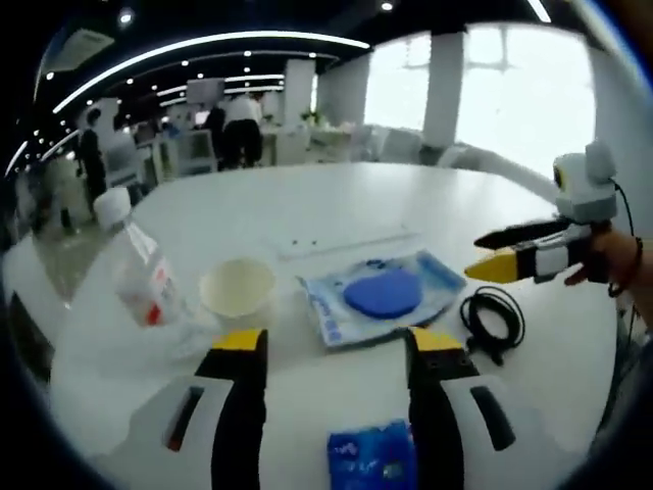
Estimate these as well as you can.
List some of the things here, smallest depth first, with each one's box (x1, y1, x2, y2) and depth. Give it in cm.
- white paper cup: [199, 257, 275, 330]; 16.8 cm
- wet wipes pack: [298, 250, 466, 347]; 25.2 cm
- coiled black cable: [459, 286, 525, 365]; 25.8 cm

